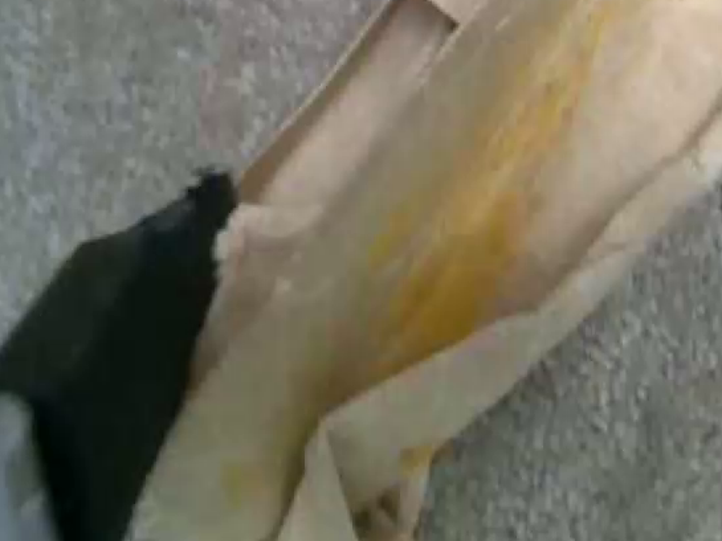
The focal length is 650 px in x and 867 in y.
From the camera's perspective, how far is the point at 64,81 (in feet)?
0.491

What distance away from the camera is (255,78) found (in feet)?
0.492

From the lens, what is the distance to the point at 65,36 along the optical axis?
15.0cm

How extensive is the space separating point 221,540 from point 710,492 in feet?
0.354

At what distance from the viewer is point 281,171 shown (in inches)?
5.70

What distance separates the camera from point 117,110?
0.149 meters

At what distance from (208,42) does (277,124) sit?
2.2 cm

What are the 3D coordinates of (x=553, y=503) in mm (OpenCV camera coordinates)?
(43, 39, 144)

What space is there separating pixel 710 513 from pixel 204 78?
13.9cm

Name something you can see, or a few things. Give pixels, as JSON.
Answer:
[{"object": "tan paper scrap", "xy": [537, 110]}]

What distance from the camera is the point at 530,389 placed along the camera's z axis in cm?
14.5

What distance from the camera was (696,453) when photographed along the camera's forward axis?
145 mm

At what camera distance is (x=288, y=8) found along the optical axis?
0.151 meters

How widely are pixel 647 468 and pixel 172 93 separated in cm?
12.6

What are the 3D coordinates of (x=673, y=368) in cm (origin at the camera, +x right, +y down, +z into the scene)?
(7.4, 1.7, 14.6)
